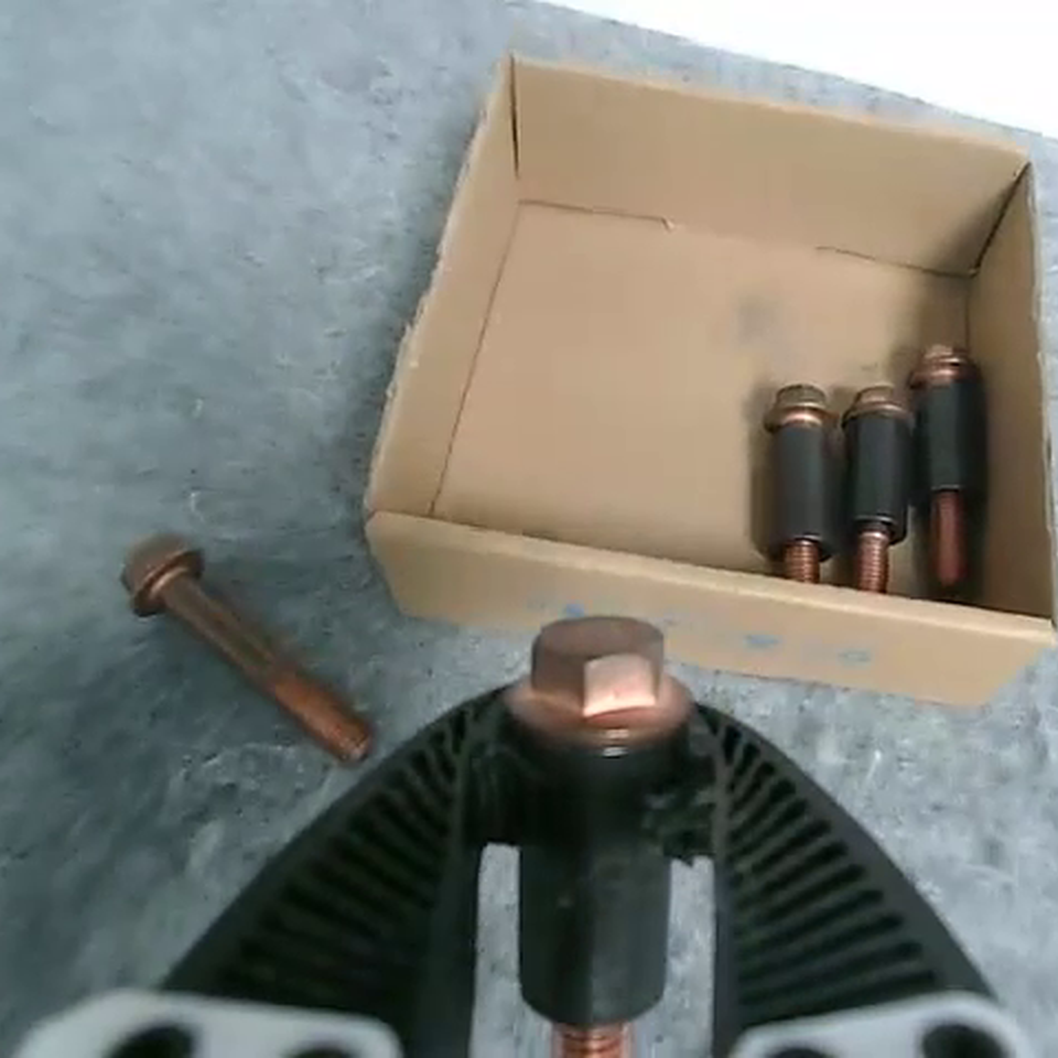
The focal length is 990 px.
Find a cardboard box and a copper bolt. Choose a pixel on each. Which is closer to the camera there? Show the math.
Cardboard box: at (660, 254), depth ≈ 31.9 cm
Copper bolt: at (166, 563), depth ≈ 24.5 cm
Compare the depths: 24.5 < 31.9
Closer to the camera: copper bolt
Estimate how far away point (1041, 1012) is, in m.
0.226
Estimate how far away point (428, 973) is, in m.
0.081
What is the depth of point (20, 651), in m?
0.246
